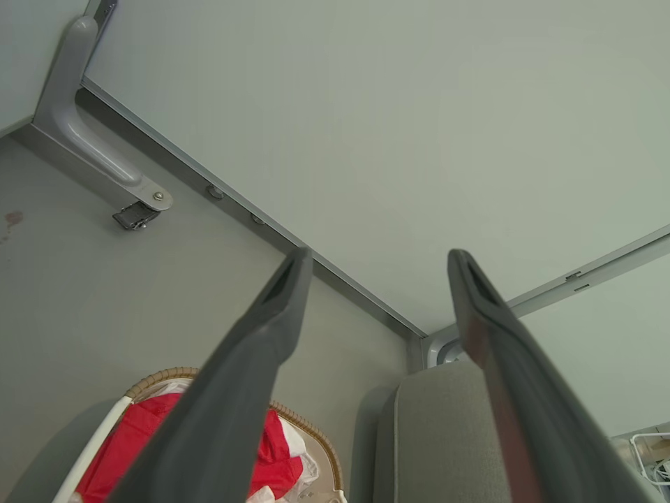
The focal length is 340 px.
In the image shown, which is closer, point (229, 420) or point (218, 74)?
point (229, 420)

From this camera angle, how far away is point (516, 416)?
58 millimetres

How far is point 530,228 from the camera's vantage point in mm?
662

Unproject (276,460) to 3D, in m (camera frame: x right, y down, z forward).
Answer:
(-0.067, 0.240, 0.401)

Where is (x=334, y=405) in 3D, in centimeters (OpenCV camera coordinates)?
(0.2, 31.4, 70.2)

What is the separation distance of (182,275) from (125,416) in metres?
0.287

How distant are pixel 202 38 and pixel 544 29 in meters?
0.496

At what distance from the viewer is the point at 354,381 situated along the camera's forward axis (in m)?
0.776

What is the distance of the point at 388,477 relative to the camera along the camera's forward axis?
0.578m

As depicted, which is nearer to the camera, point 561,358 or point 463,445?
point 463,445

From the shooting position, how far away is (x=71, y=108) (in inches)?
18.92

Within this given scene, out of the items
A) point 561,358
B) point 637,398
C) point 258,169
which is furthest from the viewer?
point 637,398

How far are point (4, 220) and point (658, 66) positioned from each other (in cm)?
95.1

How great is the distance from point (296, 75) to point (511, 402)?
22.07 inches

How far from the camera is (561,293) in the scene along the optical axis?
77.9cm

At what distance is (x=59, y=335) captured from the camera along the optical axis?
456 millimetres

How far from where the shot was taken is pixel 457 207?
0.651 m

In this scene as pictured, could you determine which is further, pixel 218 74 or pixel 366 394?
pixel 366 394

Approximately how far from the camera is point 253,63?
1.711 ft

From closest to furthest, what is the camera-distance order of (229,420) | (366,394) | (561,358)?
(229,420) < (366,394) < (561,358)

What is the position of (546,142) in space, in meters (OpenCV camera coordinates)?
(0.365, -0.189, 0.539)

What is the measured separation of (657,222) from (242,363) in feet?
2.878

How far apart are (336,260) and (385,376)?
0.329 m
